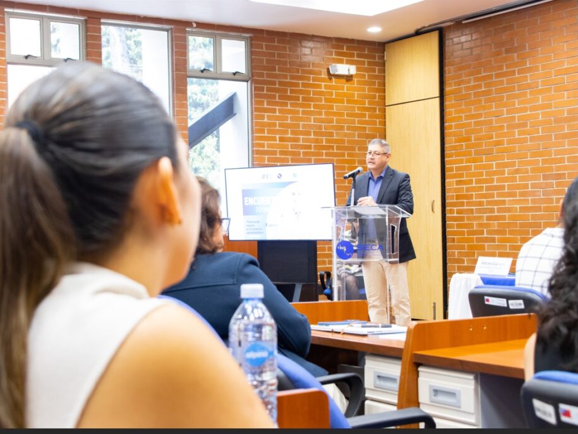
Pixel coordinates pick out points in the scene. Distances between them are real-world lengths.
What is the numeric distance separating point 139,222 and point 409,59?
26.8 feet

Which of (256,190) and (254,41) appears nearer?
(256,190)

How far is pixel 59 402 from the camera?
60cm

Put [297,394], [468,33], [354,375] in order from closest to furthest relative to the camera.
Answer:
1. [297,394]
2. [354,375]
3. [468,33]

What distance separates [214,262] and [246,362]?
2.72 ft

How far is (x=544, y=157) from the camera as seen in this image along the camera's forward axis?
7128 millimetres

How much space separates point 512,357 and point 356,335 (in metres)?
0.81

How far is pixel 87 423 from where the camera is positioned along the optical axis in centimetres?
59

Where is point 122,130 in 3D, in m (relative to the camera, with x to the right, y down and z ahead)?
(-0.15, -0.08, 0.68)

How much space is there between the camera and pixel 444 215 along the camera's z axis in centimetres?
811

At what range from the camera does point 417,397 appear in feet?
8.49

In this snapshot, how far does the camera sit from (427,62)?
827cm

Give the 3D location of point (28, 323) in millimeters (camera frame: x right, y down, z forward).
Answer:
(-220, 90, 628)

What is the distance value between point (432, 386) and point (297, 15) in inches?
229

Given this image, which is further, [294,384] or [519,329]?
[519,329]

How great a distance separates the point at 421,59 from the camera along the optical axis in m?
8.35

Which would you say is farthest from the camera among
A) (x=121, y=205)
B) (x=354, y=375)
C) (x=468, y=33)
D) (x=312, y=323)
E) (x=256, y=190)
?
(x=468, y=33)

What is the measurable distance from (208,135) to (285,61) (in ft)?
4.09

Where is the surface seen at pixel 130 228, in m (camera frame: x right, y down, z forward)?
(-0.15, 0.01, 0.69)

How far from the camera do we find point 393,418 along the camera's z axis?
188 cm

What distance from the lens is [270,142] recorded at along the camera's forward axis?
820cm

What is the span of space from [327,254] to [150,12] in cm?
319
